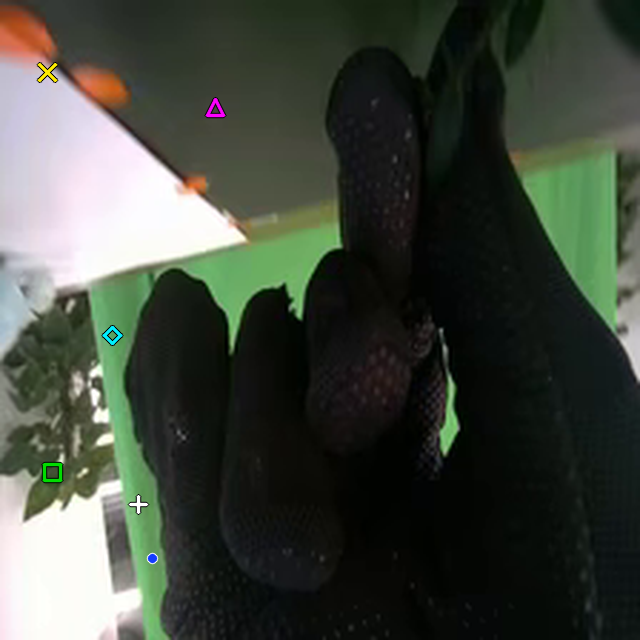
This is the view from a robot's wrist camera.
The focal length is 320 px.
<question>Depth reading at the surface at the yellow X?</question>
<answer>0.08 m</answer>
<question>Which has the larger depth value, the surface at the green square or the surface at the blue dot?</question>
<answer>the surface at the green square</answer>
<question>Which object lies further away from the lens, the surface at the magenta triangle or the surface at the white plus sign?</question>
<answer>the surface at the white plus sign</answer>
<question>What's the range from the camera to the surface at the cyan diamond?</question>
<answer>1.20 m</answer>
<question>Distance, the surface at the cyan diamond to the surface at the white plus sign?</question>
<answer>0.40 m</answer>
